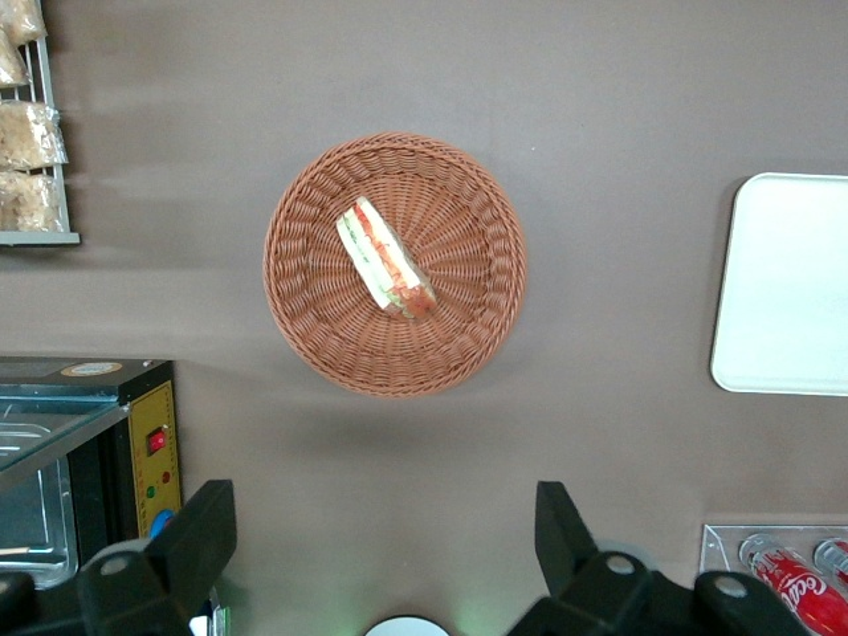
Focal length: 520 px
Q: How far do the fingertips need to slide left or right to match up with the sandwich at (x=386, y=259)? Give it in mm. Leave out the unit. Count right as positive.
A: -27
Q: How far ahead, along the approach direction, is the sandwich at (x=386, y=259) from the gripper fingers? Give it in mm. Leave out the unit.
A: 369
